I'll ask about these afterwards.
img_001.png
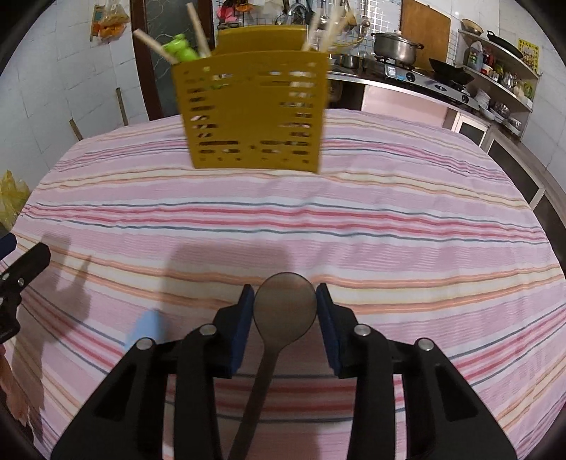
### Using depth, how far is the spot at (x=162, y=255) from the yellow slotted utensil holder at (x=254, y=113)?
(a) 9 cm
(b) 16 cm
b

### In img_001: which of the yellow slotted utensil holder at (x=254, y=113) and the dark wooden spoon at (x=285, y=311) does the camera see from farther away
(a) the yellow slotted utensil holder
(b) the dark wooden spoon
a

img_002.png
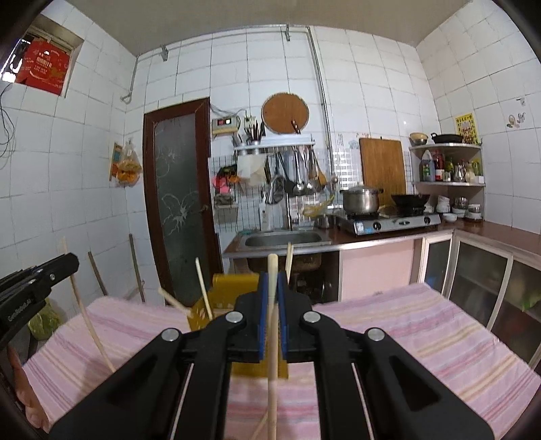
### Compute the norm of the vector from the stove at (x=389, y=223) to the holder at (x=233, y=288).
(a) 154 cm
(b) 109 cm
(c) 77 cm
b

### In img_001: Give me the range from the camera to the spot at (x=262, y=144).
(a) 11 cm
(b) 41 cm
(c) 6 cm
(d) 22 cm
d

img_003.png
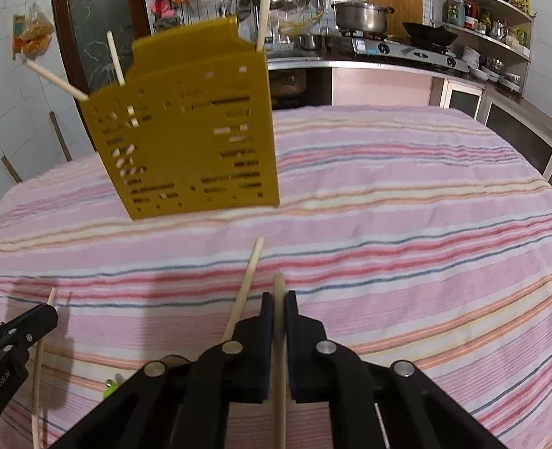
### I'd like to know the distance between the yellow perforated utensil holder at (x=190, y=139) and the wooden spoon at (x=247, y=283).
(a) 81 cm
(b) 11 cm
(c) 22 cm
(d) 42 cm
b

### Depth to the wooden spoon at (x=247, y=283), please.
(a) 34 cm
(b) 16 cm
b

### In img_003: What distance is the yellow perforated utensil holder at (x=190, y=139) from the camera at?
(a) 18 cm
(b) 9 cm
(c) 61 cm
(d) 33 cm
a

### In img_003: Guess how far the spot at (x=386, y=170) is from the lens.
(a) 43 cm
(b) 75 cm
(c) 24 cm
c

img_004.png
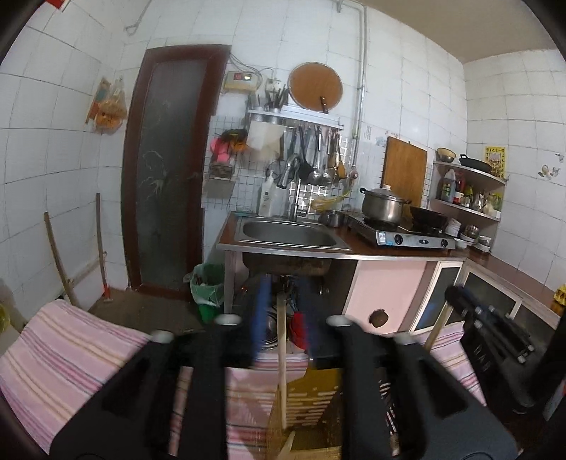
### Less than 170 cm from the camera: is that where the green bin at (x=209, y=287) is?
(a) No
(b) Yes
b

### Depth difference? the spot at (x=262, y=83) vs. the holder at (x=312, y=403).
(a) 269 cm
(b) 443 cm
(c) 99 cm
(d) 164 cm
c

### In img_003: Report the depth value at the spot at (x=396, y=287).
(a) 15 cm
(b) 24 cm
a

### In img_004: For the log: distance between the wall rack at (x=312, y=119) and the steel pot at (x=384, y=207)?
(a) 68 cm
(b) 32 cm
a

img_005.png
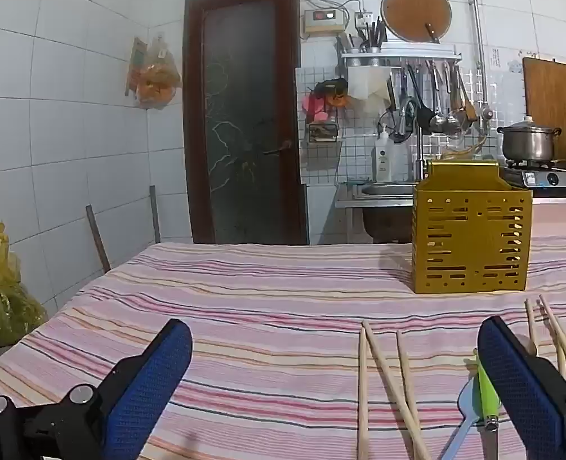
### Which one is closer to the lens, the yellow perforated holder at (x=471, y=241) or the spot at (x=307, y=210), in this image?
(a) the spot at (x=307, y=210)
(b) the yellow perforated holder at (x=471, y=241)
b

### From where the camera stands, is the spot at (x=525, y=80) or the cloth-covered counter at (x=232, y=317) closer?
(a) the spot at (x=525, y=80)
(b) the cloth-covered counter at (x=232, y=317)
b

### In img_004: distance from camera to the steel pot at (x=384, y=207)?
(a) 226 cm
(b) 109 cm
b

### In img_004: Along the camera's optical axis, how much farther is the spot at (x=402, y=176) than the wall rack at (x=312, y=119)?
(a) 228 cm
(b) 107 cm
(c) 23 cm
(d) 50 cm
c

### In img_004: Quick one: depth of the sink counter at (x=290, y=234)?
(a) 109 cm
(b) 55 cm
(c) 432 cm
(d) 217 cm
a

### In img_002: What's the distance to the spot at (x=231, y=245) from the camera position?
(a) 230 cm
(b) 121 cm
b

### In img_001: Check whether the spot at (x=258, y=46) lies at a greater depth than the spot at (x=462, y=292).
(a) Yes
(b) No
a

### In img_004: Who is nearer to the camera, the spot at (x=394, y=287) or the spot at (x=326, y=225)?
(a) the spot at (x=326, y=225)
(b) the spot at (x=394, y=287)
b

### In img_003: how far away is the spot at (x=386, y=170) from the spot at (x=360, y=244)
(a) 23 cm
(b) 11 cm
b

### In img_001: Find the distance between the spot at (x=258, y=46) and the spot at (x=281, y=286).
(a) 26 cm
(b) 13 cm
a

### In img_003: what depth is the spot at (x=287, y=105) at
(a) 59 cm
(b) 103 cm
b

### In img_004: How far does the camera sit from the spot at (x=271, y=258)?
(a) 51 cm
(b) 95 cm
b

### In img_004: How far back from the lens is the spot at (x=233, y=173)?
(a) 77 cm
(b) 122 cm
b

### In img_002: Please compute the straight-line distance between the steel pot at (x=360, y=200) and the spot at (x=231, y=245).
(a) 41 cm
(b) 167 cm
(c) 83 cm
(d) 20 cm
c

